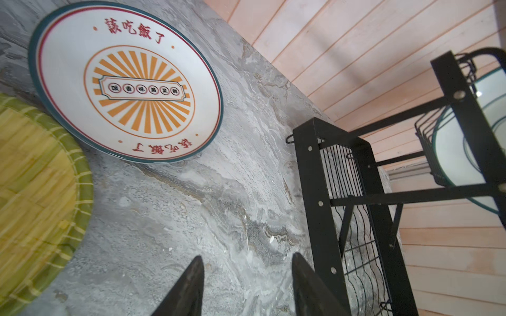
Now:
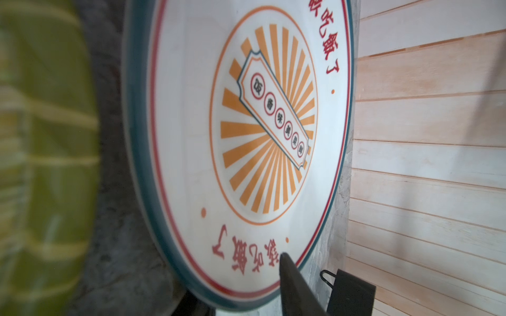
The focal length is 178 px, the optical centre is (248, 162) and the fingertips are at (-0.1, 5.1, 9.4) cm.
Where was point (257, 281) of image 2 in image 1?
[174, 154]
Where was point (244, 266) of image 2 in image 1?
[162, 152]
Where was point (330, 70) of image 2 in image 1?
[159, 40]
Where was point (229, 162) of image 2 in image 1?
[124, 122]
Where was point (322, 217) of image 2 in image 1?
[219, 112]
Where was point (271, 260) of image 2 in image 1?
[185, 145]
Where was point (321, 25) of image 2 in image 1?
[129, 30]
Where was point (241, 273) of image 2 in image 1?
[159, 154]
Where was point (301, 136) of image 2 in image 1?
[169, 85]
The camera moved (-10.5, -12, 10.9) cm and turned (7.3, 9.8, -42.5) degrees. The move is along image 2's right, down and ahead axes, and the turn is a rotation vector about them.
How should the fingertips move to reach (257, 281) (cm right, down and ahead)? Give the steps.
In image 1: (174, 154)
Lens distortion: small
With the camera's turn undone = (174, 154) rotated by (-7.3, -9.8, 42.5) degrees = (159, 113)
Disparity in y = 113 - 281 = -168 px
Pixels from centre = 113 - 162 = -49 px
Depth = (focal length * move down - pixels from centre * move ahead) / disparity = (178 * (-12) - (-49) * 10.9) / (-168) = (-2136 - (-534.1)) / (-168) = -1601.9 / (-168) = 9.5 cm
Right of the camera ≈ 0.5 cm
Down from the camera ≈ 5.9 cm
From the fingertips = (right, down, depth) - fingertips = (0.5, 5.9, 9.5) - (-0.1, 5.1, 9.4) = (0.6, 0.8, 0.1) cm
If I closed now, would that point be between the fingertips? yes
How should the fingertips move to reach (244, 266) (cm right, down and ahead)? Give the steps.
In image 1: (162, 152)
Lens distortion: small
With the camera's turn undone = (162, 152) rotated by (-7.3, -9.8, 42.5) degrees = (150, 102)
Disparity in y = 102 - 266 = -164 px
Pixels from centre = 102 - 162 = -60 px
Depth = (focal length * move down - pixels from centre * move ahead) / disparity = (178 * (-12) - (-60) * 10.9) / (-164) = (-2136 - (-654)) / (-164) = -1482 / (-164) = 9.0 cm
Right of the camera ≈ -0.2 cm
Down from the camera ≈ 4.9 cm
From the fingertips = (right, down, depth) - fingertips = (-0.2, 4.9, 9.0) - (-0.1, 5.1, 9.4) = (-0.1, -0.2, -0.4) cm
If I closed now, would that point be between the fingertips? yes
